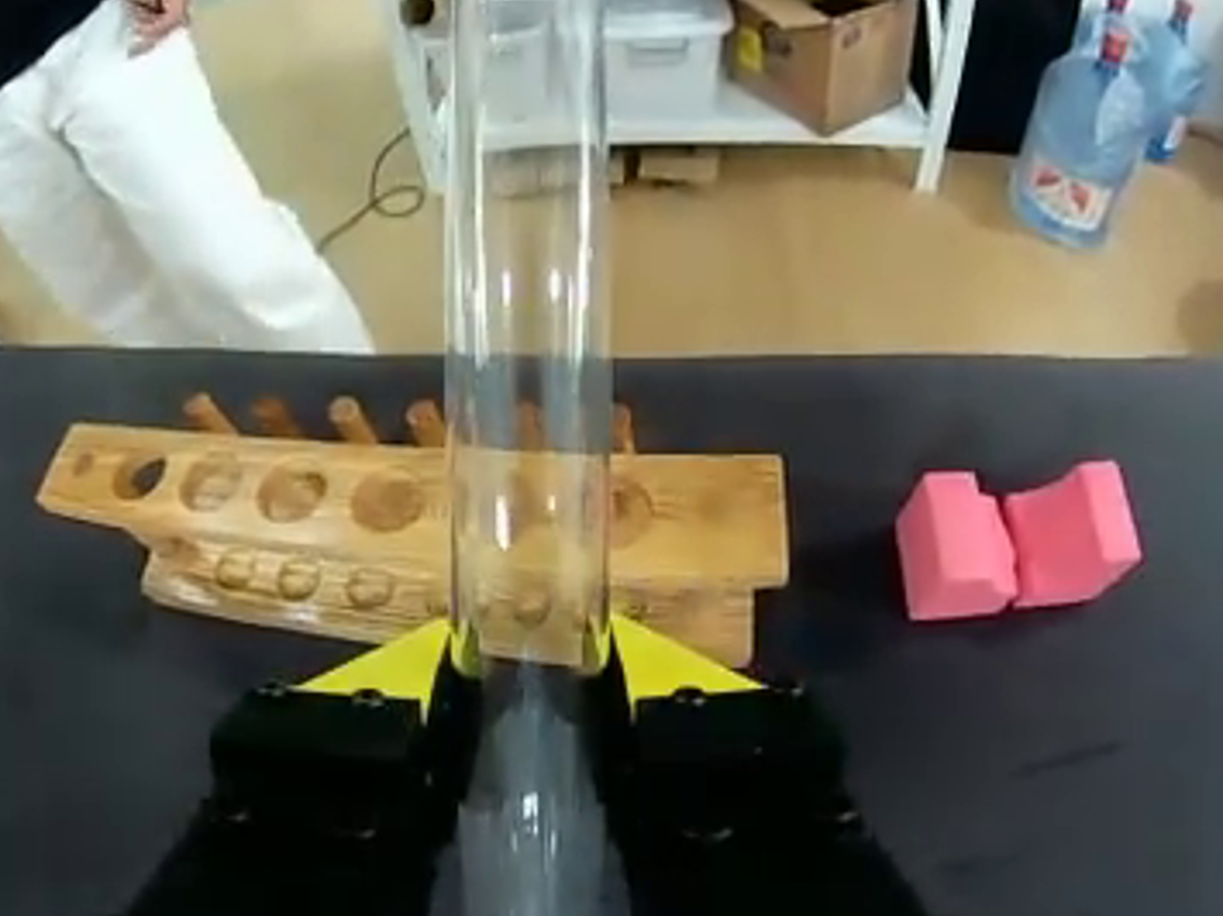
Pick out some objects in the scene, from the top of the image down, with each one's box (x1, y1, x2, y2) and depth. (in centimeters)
blue water jug: [1009, 28, 1154, 248], 111.0 cm
white storage bin: [420, 28, 548, 131], 11.1 cm
white metal shelf: [606, 83, 927, 152], 144.8 cm
pink block: [1003, 461, 1140, 606], 20.7 cm
pink block: [896, 472, 1016, 620], 21.0 cm

